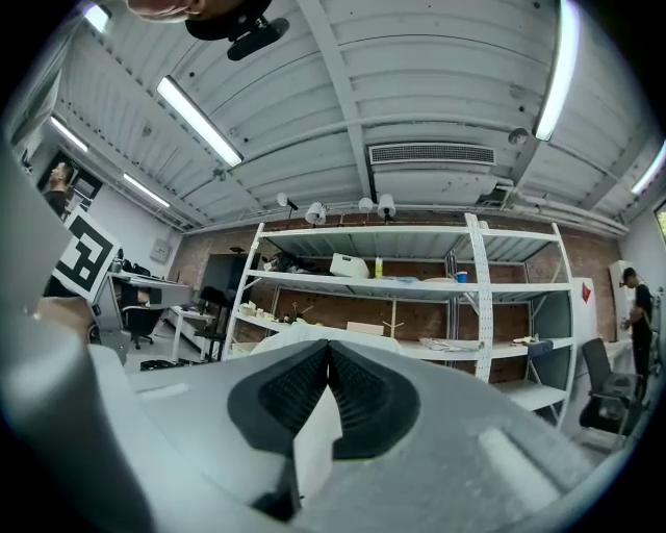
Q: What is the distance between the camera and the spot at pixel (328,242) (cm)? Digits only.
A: 149
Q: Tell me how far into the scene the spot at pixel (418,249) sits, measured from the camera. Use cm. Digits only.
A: 134
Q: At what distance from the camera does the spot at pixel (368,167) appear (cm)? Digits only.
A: 152
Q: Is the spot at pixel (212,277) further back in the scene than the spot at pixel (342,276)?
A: yes
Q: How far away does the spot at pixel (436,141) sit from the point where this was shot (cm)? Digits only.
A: 117
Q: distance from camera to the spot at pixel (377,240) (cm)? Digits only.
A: 133
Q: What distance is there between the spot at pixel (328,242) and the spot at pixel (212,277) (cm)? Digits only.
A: 173
